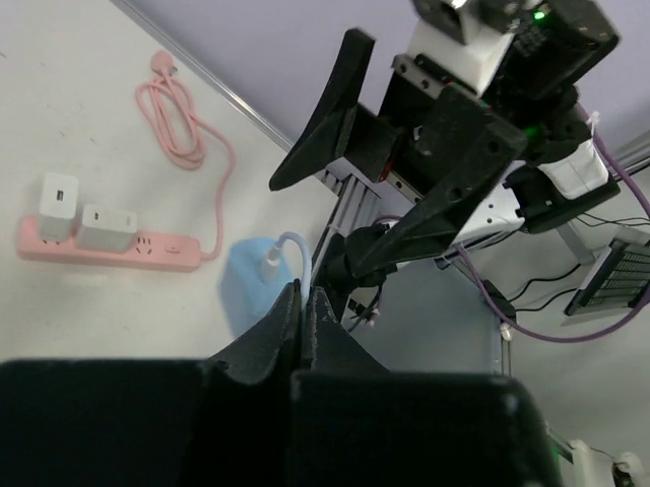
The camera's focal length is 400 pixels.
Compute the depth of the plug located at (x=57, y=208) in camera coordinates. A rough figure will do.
40 centimetres.
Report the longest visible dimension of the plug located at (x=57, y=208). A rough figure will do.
Approximately 7 centimetres.
